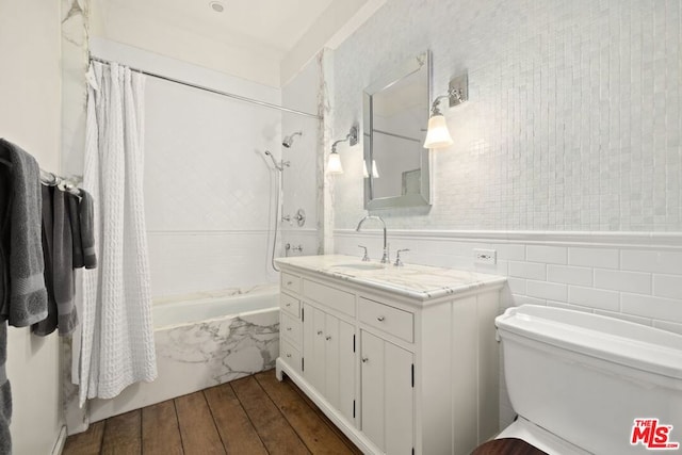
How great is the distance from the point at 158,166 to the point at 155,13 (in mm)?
1287

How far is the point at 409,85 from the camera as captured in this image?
177cm

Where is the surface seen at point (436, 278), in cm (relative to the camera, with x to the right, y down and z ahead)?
(42, 22, 128)

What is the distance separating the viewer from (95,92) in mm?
1664

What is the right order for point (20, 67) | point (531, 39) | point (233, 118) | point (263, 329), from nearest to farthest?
point (20, 67) → point (531, 39) → point (263, 329) → point (233, 118)

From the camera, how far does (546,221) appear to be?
1.18 metres

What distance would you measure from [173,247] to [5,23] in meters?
1.96

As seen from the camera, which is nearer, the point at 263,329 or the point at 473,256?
the point at 473,256

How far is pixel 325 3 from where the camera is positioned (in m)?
2.35

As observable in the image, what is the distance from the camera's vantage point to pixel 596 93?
1045 millimetres

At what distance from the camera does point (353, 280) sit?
51.3 inches

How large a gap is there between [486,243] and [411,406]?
0.78m

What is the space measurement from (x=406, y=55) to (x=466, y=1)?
0.42m

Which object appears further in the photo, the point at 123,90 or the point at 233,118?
the point at 233,118

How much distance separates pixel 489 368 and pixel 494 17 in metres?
1.59

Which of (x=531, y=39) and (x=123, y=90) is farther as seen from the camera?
(x=123, y=90)

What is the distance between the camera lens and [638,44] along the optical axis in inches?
37.8

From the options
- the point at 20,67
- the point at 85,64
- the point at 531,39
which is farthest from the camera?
the point at 85,64

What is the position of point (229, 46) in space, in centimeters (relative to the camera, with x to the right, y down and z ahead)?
(-111, -180, 290)

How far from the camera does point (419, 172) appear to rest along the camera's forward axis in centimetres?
171

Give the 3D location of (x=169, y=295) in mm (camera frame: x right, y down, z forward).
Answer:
(-1511, 602, 2576)

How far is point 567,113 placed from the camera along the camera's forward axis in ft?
3.66

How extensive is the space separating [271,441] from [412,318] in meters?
1.05
